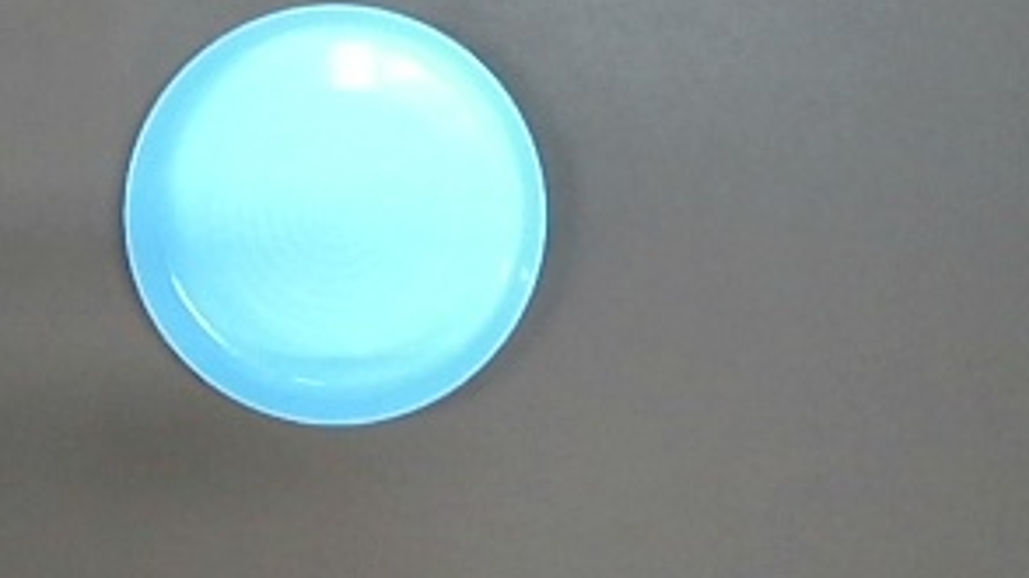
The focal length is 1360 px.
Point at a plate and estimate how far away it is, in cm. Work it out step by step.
Position in the image: (334, 215)
Edge pixels: (124, 215), (547, 215)
Apparent span = 547 − 124 = 423 px
Actual span ≈ 18.6 cm
Depth = focal length × actual span ÷ apparent span = 1360 × 18.6 ÷ 423 = 59.8 cm
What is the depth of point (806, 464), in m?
0.609
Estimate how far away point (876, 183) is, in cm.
59.6
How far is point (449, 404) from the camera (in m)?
0.615
